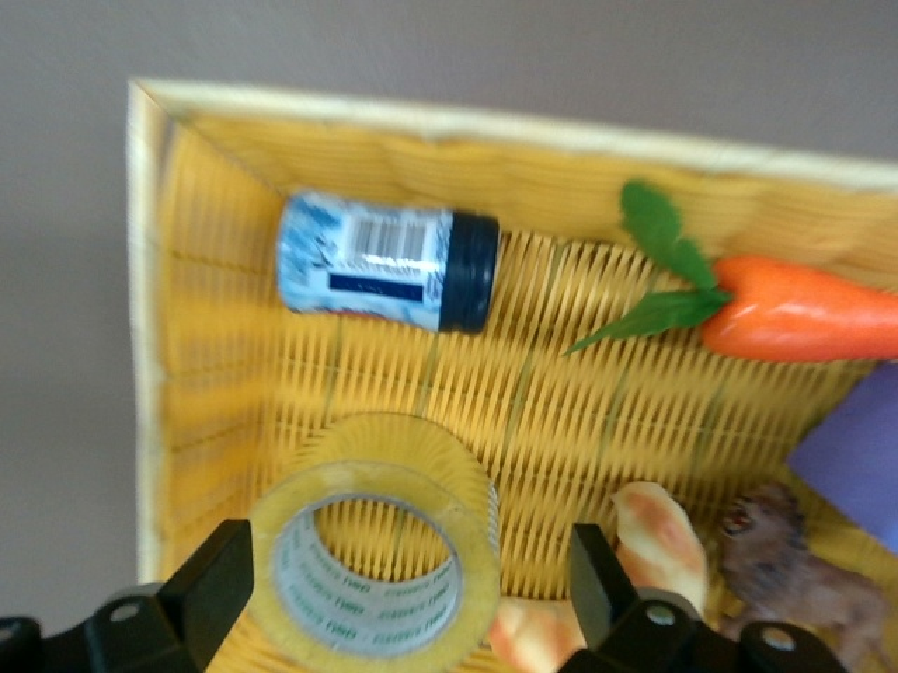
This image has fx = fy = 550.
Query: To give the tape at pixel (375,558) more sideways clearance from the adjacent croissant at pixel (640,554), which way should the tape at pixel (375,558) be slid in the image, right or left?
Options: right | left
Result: left
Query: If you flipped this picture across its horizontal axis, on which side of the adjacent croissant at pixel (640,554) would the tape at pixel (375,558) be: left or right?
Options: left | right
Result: left
